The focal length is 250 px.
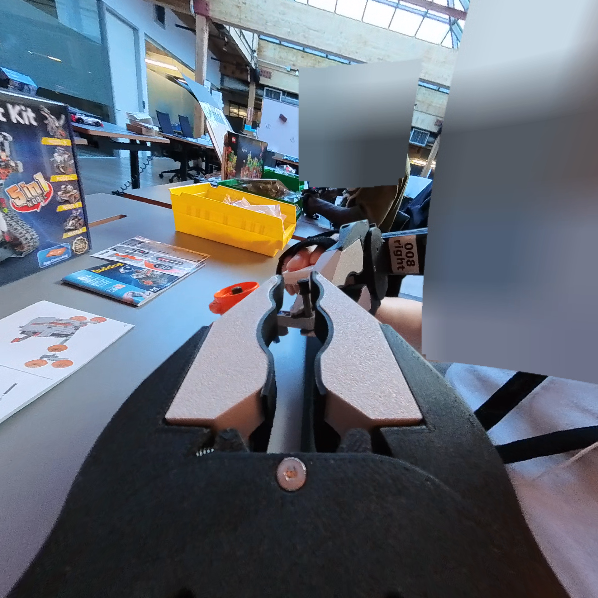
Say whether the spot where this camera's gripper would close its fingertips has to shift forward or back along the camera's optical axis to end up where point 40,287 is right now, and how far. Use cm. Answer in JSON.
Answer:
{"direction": "forward", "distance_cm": 19.8}

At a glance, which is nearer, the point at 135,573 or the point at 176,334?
the point at 135,573

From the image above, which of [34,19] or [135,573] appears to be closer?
[135,573]

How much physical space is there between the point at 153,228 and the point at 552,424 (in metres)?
0.762

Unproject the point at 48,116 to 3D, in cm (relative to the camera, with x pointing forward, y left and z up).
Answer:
(33.6, 33.6, 24.4)

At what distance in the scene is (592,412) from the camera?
176 mm

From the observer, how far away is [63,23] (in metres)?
3.826

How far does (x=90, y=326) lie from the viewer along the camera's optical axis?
0.310 metres

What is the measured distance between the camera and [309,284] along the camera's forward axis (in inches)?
5.73

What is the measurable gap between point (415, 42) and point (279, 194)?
6.515m

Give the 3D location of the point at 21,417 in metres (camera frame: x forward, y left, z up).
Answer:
(0.210, 0.233, -0.099)

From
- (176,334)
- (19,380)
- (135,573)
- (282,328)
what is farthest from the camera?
(176,334)

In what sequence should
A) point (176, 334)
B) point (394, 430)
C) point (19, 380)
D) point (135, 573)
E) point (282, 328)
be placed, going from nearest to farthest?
point (135, 573), point (394, 430), point (282, 328), point (19, 380), point (176, 334)

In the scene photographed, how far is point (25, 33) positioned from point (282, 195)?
5430mm

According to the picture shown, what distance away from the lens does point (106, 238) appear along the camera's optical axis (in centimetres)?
52.7

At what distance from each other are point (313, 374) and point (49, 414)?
0.812 ft

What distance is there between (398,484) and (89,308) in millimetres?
420

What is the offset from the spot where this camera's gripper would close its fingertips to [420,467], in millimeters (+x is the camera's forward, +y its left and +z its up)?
(-98, -27, -51)

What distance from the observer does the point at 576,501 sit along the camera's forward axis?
0.513 feet

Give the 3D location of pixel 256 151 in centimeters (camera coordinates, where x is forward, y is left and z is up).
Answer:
(132.0, 22.2, 77.6)

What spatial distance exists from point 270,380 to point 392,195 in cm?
111.9

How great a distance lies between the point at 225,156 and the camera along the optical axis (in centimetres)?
109.3

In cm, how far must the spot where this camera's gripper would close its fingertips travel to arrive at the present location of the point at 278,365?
20.4

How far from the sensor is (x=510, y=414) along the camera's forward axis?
0.715ft

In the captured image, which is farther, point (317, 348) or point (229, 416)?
point (317, 348)

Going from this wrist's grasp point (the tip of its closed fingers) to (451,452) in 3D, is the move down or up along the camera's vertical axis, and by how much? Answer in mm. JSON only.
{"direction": "down", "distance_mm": 49}

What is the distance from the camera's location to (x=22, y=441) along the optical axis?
0.643 feet
